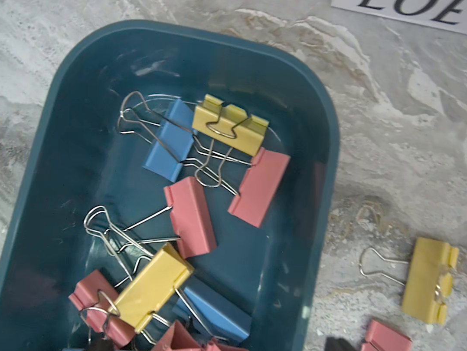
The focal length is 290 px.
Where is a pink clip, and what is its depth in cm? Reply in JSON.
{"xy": [259, 184], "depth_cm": 20.5}
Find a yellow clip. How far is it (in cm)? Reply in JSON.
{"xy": [239, 130], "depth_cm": 20.1}
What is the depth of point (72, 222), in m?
0.199
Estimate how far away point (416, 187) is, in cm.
21.6
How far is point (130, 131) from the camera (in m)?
0.224
